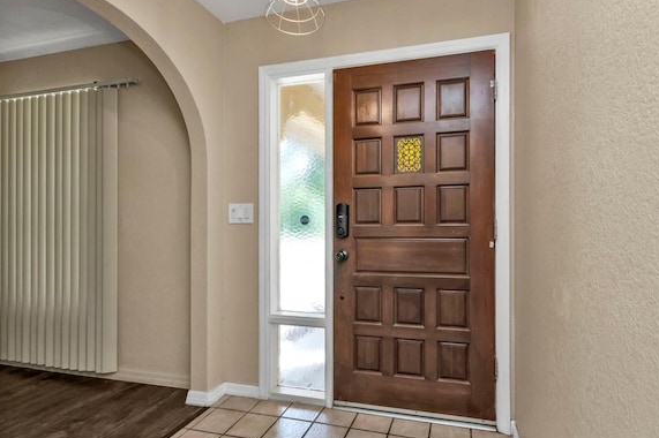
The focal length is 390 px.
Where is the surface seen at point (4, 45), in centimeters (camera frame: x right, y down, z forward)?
(-258, -138, 304)

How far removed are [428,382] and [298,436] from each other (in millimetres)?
797

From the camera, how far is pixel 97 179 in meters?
2.90

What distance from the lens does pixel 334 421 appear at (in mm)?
2296

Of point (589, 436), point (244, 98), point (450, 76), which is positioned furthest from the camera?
point (244, 98)

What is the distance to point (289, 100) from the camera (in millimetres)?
2657

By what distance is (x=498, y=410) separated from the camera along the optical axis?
218 centimetres

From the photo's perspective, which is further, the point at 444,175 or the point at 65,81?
the point at 65,81

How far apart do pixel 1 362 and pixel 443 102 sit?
3.95 meters

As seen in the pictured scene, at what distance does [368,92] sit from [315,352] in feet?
5.59

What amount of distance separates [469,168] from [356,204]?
0.69 m

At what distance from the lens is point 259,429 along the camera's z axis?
2.22 meters

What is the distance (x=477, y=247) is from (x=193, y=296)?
181 centimetres

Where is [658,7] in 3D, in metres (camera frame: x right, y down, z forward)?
(0.49, -0.32, 0.59)

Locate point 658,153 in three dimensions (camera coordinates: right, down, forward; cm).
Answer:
(49, -10, 59)

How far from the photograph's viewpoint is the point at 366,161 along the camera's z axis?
95.1 inches

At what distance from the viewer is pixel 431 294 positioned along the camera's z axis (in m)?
2.31

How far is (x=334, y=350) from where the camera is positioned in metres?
2.47

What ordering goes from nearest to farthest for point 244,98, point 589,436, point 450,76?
point 589,436 → point 450,76 → point 244,98

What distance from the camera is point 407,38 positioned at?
92.3 inches

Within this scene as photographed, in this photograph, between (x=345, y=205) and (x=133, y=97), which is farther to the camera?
(x=133, y=97)

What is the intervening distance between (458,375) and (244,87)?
2.28m
